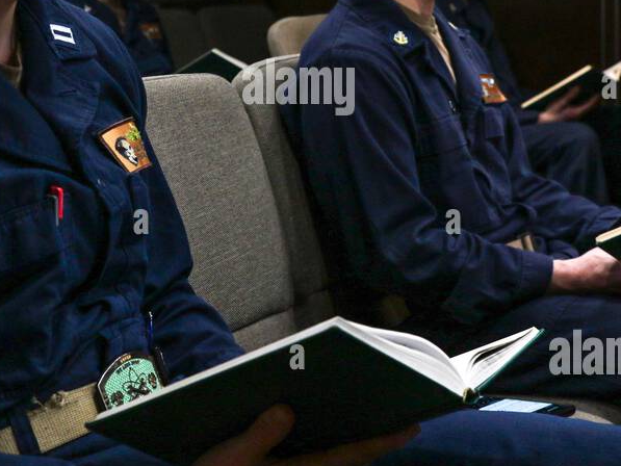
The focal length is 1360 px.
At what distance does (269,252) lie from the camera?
81.1 inches

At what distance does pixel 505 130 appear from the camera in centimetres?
261

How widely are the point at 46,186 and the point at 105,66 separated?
0.26m

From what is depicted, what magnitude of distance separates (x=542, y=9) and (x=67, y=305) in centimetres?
510

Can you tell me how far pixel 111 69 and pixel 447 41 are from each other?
112 cm

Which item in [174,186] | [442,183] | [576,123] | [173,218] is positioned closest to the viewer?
[173,218]

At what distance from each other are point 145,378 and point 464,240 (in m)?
0.93

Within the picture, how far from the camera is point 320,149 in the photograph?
2.18 m

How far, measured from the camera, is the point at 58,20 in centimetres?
144

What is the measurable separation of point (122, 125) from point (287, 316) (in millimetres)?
740

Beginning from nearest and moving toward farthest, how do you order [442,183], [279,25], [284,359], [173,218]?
1. [284,359]
2. [173,218]
3. [442,183]
4. [279,25]

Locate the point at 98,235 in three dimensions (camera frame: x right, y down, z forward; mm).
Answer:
(-211, 2, 1349)

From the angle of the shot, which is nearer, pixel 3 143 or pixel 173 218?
pixel 3 143

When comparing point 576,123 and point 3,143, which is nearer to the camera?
point 3,143

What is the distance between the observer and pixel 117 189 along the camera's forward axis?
138 centimetres

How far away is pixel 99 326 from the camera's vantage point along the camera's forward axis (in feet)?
4.43

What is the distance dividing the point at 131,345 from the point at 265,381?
0.33 meters

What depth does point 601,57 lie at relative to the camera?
19.9 ft

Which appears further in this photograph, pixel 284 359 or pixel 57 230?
pixel 57 230

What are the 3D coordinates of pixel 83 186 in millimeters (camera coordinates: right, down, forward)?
(-223, -46, 1332)

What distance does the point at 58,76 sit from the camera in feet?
4.56

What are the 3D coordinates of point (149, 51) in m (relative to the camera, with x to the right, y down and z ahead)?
(-0.56, -0.63, 4.66)

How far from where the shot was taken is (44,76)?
4.45ft
